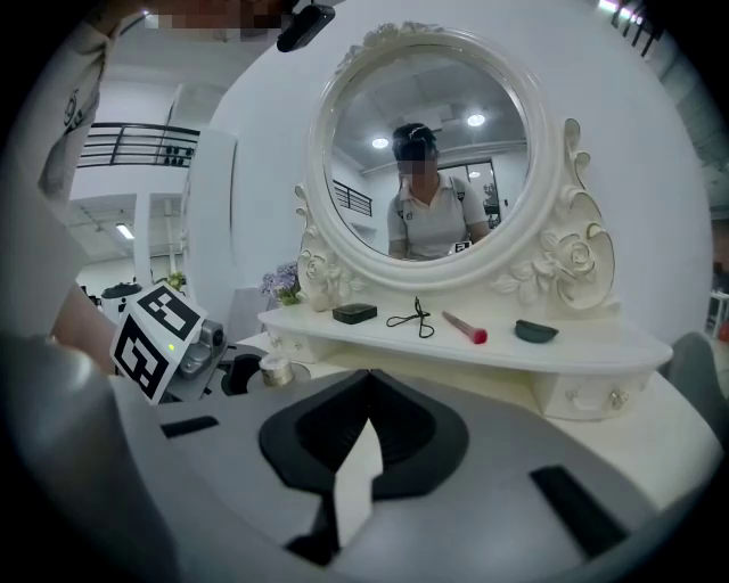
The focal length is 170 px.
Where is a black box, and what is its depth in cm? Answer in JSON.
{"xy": [355, 312], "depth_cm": 28.7}
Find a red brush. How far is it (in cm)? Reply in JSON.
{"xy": [476, 335], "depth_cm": 17.4}
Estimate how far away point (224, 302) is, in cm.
76.3
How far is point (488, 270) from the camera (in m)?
0.23
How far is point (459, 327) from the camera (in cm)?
21.5
